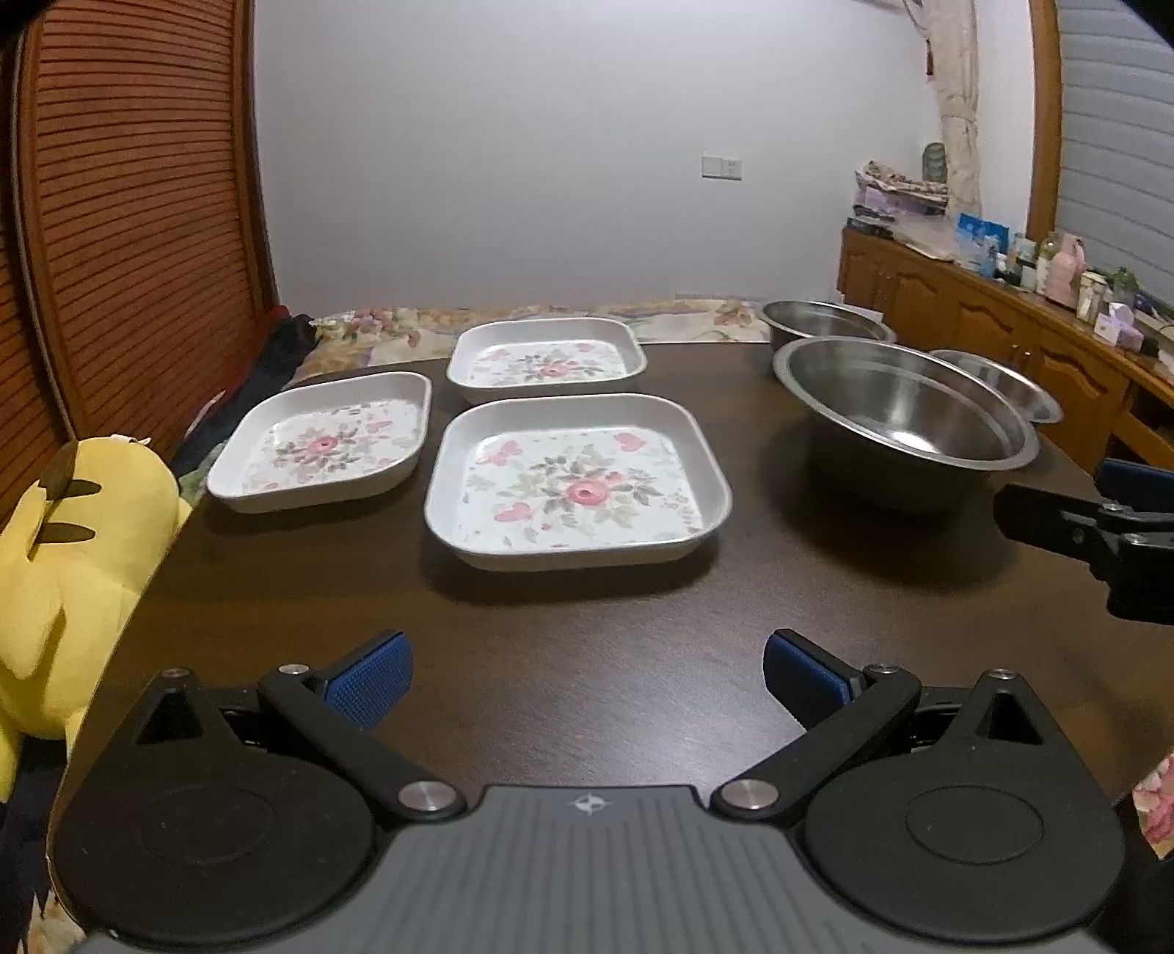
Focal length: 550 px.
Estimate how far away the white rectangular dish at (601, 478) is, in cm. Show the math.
Actual size ≈ 15.4 cm
Edges: (428, 489), (723, 474)
Size in pixels = sqrt((723 - 428)^2 + (489 - 474)^2) = 295 px
Depth = focal length * actual size / size in pixels = 550 * 15.4 / 295 = 28.7 cm
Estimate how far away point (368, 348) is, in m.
1.189
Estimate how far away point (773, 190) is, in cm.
191.2
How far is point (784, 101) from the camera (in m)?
1.672
